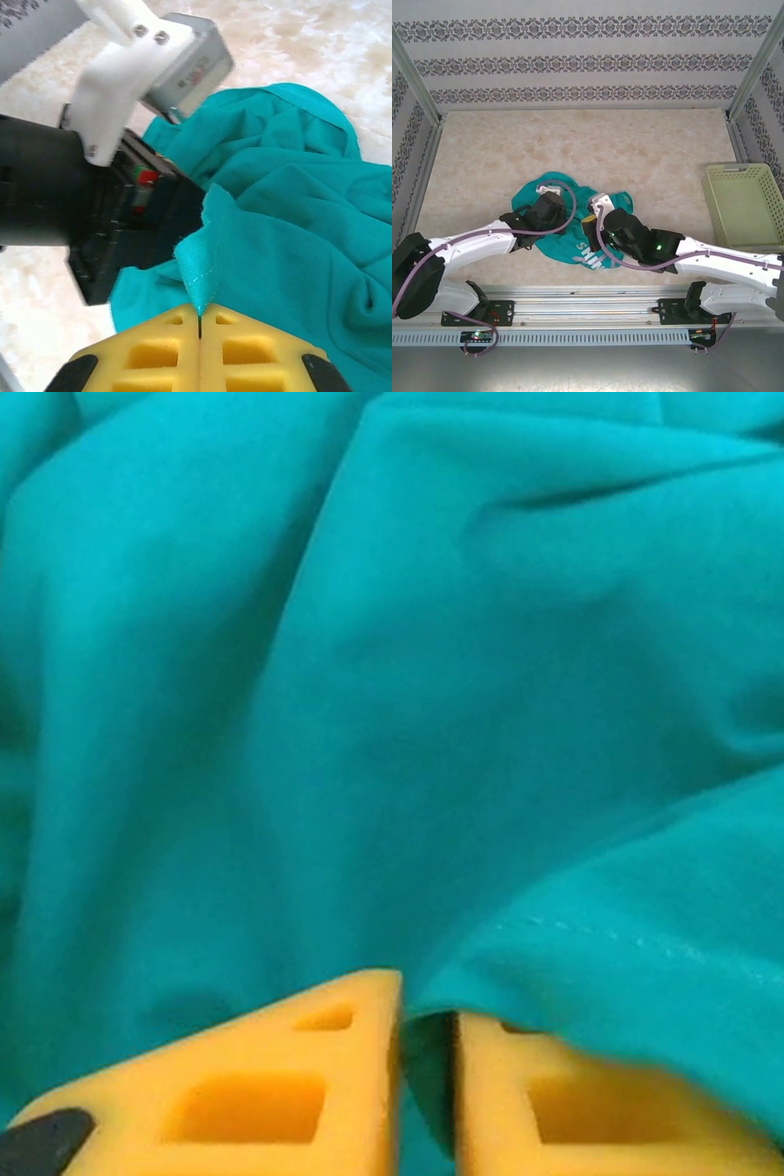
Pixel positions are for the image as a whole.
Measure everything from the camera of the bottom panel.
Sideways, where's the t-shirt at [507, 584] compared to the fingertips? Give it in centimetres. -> Right: 1.3 centimetres
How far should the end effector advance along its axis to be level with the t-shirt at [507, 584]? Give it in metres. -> 0.075 metres
